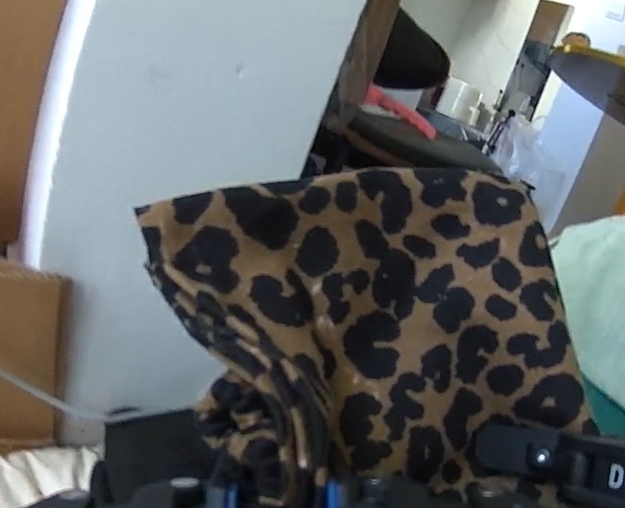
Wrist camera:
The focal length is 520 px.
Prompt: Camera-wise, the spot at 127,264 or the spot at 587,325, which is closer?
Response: spot at 587,325

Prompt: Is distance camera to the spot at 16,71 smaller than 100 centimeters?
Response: Yes

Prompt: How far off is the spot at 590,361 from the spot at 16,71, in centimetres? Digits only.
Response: 73.5

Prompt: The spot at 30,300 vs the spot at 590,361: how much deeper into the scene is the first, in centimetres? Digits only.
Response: 11.6

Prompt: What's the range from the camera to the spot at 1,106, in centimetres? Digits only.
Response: 59.8

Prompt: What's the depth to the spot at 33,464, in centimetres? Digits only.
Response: 43.5

